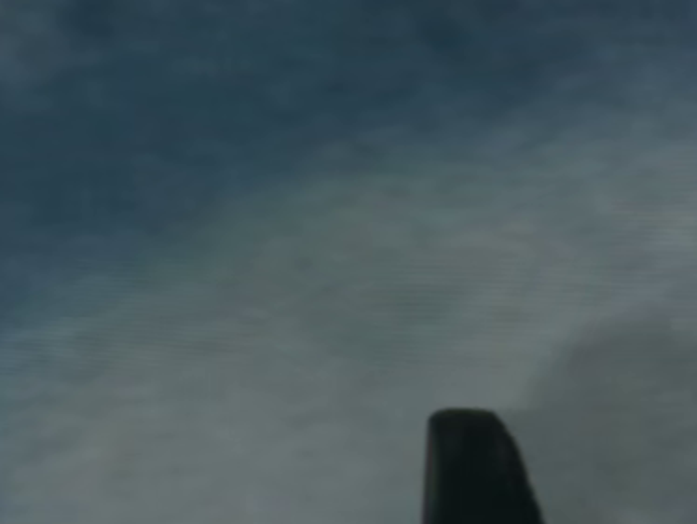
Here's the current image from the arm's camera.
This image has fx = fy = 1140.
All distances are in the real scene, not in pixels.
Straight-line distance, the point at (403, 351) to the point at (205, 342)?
About 0.038 meters.

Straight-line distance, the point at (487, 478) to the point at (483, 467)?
About 0.002 meters.

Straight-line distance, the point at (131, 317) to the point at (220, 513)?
About 0.041 meters.

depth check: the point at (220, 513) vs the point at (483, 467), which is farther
The point at (220, 513) is more distant.

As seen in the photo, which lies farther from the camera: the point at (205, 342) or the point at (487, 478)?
The point at (205, 342) is the more distant one.

